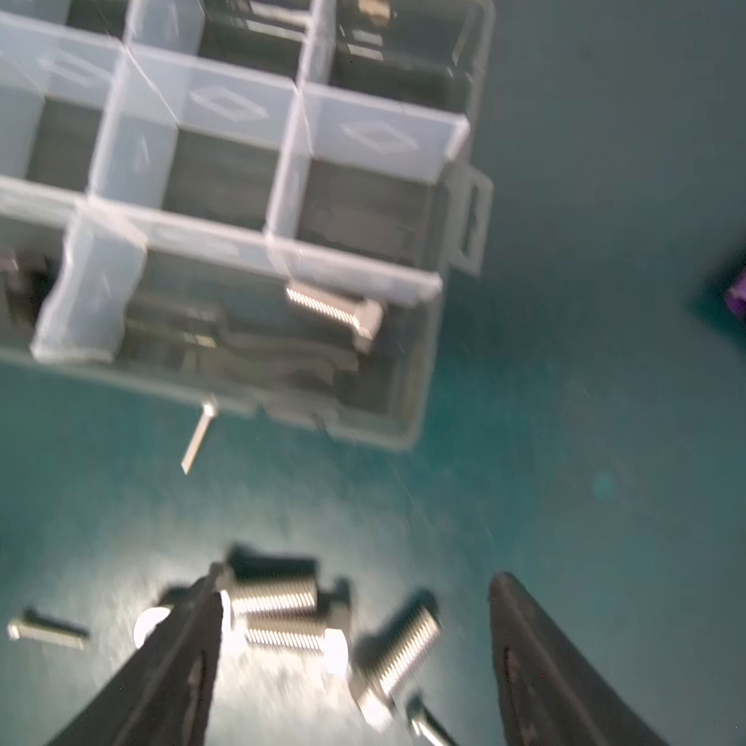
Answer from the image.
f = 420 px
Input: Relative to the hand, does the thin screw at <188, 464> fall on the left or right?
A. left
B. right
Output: A
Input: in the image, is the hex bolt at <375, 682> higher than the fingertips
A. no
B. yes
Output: A
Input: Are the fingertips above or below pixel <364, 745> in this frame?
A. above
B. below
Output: A
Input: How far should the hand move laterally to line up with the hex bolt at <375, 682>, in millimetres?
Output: right: 11 mm
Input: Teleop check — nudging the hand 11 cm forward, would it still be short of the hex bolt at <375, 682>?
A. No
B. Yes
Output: A
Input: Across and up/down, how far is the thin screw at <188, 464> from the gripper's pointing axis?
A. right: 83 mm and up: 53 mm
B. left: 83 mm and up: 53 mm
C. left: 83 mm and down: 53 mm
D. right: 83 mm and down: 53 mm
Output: C
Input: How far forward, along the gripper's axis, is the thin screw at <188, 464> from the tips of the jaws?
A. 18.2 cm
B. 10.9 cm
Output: B
